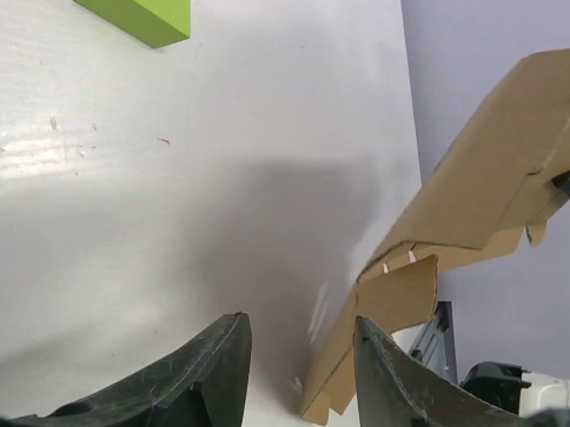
From the camera, how far is the small green block @ <134, 8>?
[A] 142 mm
[B] 312 mm
[C] 96 mm
[D] 211 mm
Answer:
D
State the lateral offset of the small green block @ <134, 8> with respect to the gripper tips.
[A] left by 81 mm
[B] right by 81 mm
Answer:
A
